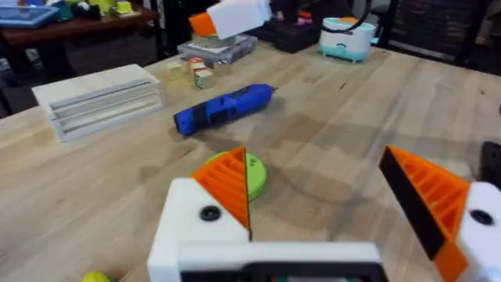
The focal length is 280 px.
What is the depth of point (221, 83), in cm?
64.2
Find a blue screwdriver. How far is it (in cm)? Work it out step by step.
Position in the image: (223, 108)
Opposite edges: (220, 95), (229, 120)
Apparent size = sqrt((229 - 220)^2 + (120 - 95)^2) = 27 px
True size ≈ 4.7 cm
Depth = focal length * true size / apparent size = 280 * 4.7 / 27 = 48.7 cm
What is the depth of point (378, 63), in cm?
78.5
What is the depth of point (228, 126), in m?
0.509
